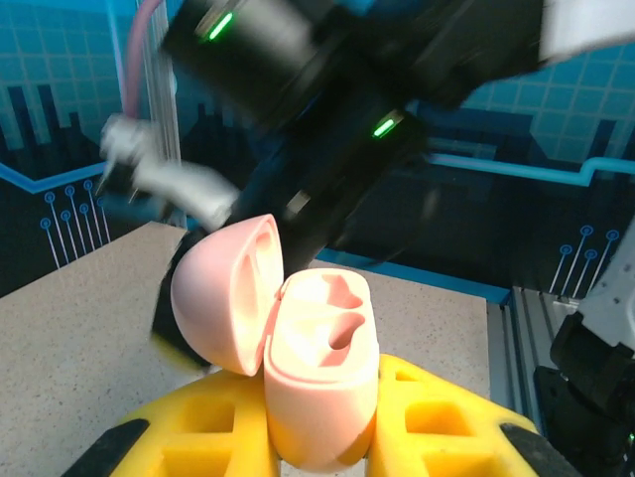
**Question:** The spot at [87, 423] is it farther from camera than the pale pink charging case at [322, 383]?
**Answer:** Yes

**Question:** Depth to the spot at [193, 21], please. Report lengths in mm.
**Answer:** 148

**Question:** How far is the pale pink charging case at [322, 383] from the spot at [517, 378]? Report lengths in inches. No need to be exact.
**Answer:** 21

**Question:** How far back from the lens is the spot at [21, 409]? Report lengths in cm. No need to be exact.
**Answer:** 41

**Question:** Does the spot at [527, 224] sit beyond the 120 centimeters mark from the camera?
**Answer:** No

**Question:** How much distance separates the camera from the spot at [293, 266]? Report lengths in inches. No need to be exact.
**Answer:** 8

